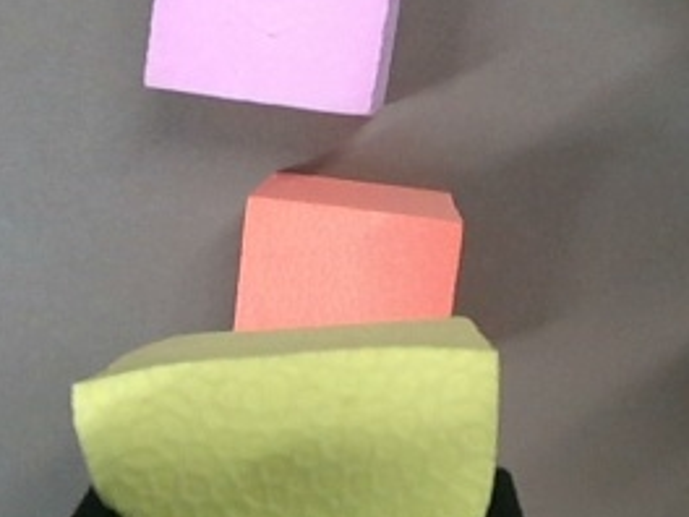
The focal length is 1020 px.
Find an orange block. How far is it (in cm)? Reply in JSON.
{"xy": [340, 251], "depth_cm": 27.6}
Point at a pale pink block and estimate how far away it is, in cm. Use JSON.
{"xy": [275, 9], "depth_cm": 27.1}
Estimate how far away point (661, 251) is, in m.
0.334
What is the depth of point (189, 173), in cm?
33.9
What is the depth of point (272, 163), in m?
0.337
